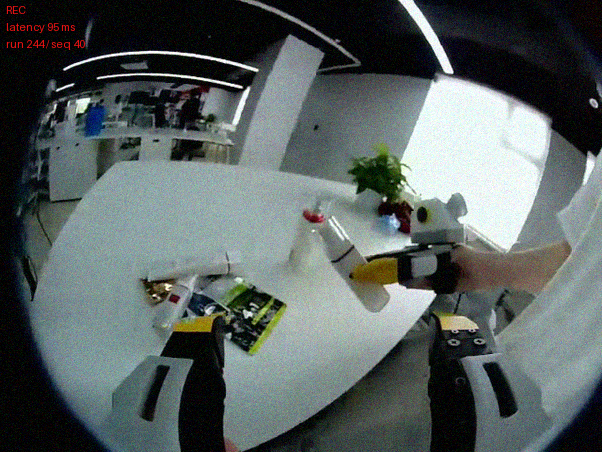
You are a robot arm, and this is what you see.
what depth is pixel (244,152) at Around 8 feet.
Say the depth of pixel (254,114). Around 7 feet.
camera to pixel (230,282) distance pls Roughly 1 foot from the viewpoint.
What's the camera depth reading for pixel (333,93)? It's roughly 9 feet from the lens.
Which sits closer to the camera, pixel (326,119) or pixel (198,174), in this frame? Pixel (198,174), by the look of it.
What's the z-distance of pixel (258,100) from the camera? The depth is 7 feet.
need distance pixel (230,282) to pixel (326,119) I get 11 feet.
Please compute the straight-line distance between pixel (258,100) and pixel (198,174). Straight line: 7 feet.
